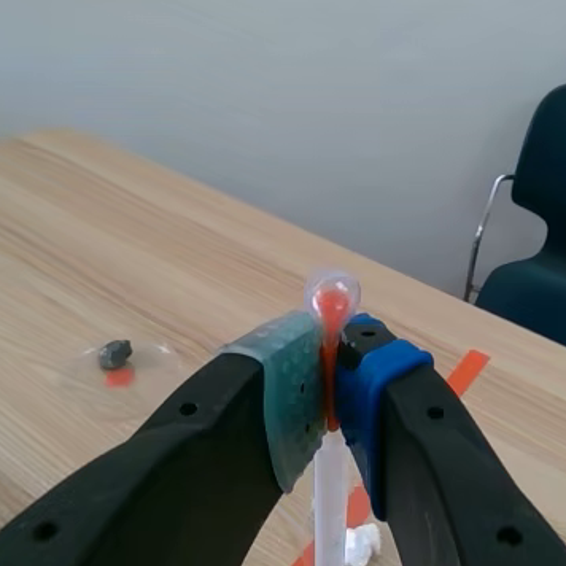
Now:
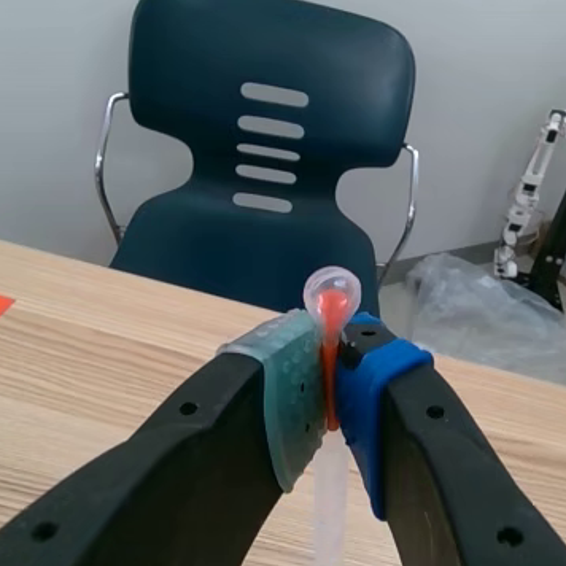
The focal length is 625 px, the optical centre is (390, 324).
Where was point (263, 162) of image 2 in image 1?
out of view
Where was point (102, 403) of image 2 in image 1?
[564, 458]
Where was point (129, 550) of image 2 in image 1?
on the gripper
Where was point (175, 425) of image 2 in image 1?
on the gripper
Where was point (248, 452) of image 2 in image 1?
on the gripper
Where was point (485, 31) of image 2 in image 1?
out of view
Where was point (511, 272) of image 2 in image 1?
out of view
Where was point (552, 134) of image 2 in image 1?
out of view
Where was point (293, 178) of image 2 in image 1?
out of view
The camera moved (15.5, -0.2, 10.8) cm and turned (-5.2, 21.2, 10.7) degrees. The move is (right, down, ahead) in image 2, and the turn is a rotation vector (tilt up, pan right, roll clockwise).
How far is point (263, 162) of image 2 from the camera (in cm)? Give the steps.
Match in image 1: out of view, so can't triangulate
Depth ≈ 109.3 cm
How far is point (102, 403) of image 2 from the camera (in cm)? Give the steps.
Match in image 1: (564, 458)
Lens distortion: small
Without the rotation = (564, 458) rotated by (5.2, -21.2, -10.7) degrees = (344, 384)
Shift in x = 344 - 102 = 242 px
Pixels from centre = 344 - 390 = -46 px
Depth = (focal length × move right - pixels from centre × move ahead) / shift = (625 × 15.5 - (-46) × 10.8) / 242 = (9687.5 - (-496.8)) / 242 = 10184.3 / 242 = 42.1 cm
